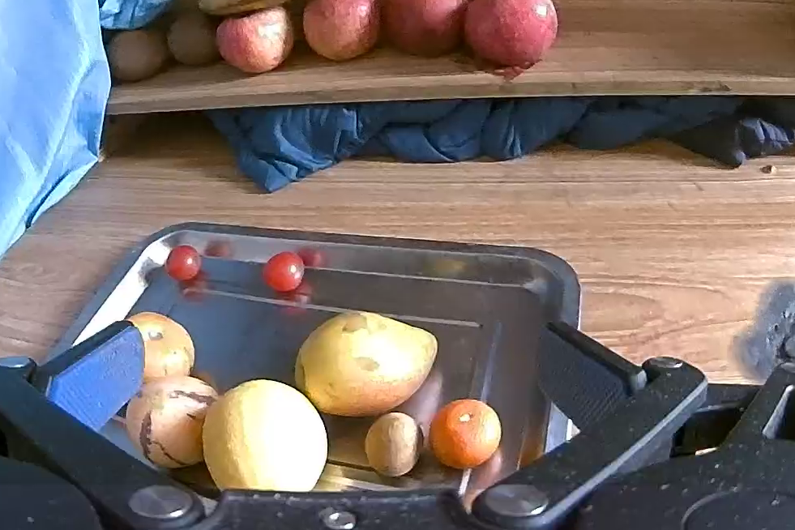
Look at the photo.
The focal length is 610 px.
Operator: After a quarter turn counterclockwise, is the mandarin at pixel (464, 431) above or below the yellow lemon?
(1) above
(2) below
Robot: 1
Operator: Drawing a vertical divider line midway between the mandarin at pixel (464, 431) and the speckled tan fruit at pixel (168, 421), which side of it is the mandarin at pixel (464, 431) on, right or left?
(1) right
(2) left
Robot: 1
